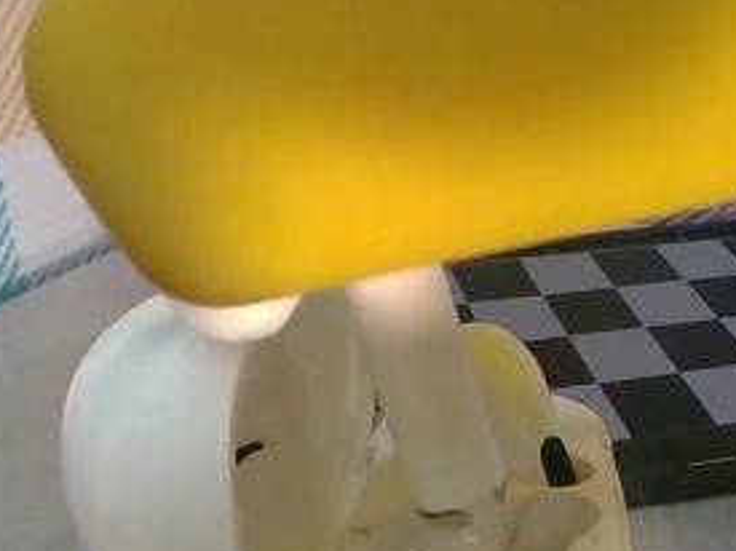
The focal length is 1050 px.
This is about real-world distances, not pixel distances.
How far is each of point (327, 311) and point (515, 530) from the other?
0.075 ft

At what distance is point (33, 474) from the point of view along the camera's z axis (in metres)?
0.485

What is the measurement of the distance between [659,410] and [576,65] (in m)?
0.432

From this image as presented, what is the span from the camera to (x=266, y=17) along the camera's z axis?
4.0 centimetres

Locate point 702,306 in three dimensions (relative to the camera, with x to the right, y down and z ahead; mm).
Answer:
(171, 16, 522)

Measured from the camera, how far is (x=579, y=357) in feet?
1.582

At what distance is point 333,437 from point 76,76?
3.9 cm

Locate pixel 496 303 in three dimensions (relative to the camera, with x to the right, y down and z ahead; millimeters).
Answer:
(65, 14, 526)

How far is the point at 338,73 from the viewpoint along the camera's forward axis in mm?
40

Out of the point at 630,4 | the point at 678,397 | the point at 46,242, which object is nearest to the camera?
the point at 630,4

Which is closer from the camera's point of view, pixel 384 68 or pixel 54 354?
pixel 384 68

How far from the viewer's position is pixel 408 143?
0.040m

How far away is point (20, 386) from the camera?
545 mm

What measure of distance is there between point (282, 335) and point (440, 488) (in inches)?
0.56

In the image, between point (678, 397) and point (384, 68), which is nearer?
point (384, 68)

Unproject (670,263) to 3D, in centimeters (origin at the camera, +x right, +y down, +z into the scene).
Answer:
(16.5, -0.7, 56.1)

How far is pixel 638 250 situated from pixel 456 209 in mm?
554

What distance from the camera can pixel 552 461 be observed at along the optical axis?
0.256 ft

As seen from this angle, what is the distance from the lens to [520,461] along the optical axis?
78mm

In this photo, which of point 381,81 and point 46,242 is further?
point 46,242

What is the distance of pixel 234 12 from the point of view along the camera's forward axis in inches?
1.60

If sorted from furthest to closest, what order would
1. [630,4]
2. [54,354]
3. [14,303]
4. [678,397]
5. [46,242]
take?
[46,242]
[14,303]
[54,354]
[678,397]
[630,4]
